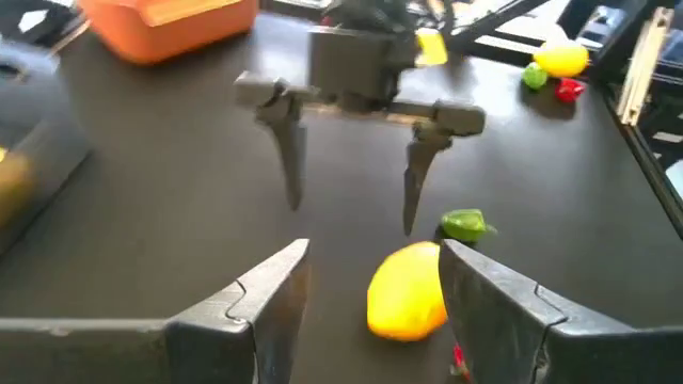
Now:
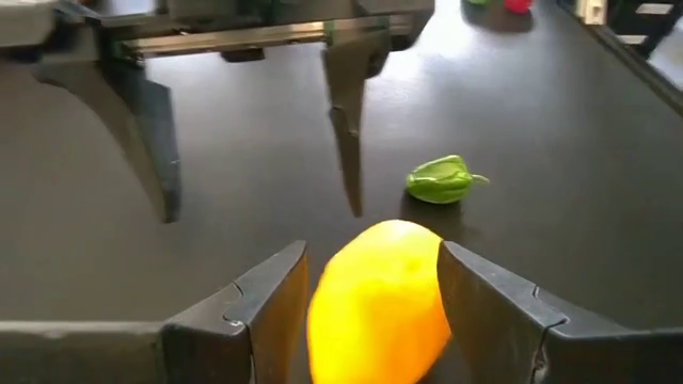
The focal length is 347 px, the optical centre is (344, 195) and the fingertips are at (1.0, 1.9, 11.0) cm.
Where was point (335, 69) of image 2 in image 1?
[415, 152]
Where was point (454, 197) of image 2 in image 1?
[470, 238]
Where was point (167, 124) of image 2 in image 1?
[303, 154]
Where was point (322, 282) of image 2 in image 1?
[376, 274]
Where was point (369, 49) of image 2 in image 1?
[439, 145]
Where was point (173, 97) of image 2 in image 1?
[307, 136]
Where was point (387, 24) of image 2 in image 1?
[453, 131]
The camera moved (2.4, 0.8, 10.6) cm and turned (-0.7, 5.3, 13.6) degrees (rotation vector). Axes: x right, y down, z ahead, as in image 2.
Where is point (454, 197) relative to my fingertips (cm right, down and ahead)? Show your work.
Match in image 1: (470, 238)
Lens distortion: small, but the shift is too small to rely on once the turn is undone
Estimated depth ~ 20.1 cm
Right of the camera = (x - centre x) * depth / focal length = (454 - 344) * 20.1 / 347 = 6.4 cm
Down from the camera = (y - centre y) * depth / focal length = (197 - 195) * 20.1 / 347 = 0.1 cm
Offset = (right, down, depth) - fingertips = (6.4, 0.1, 20.1) - (1.0, 1.9, 11.0) = (5.4, -1.8, 9.1) cm
Would the fingertips close on that exact spot? no
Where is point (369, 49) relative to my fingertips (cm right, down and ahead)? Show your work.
Match in image 1: (439, 145)
Lens distortion: small
Without the rotation = (439, 145) rotated by (0.7, -5.3, -13.6) degrees = (391, 125)
Shift in y = 125 - 49 = 76 px
Pixels from centre = 125 - 195 = -70 px
Depth = (focal length * move down - pixels from centre * move ahead) / shift = (347 * 0.8 - (-70) * 10.6) / 76 = (277.6 - (-742)) / 76 = 1019.6 / 76 = 13.4 cm
Right of the camera = (x - centre x) * depth / focal length = (369 - 344) * 13.4 / 347 = 1.0 cm
Down from the camera = (y - centre y) * depth / focal length = (49 - 195) * 13.4 / 347 = -5.6 cm
Offset = (right, down, depth) - fingertips = (1.0, -5.6, 13.4) - (1.0, 1.9, 11.0) = (0.0, -7.5, 2.4) cm
Would the fingertips close on that exact spot? no
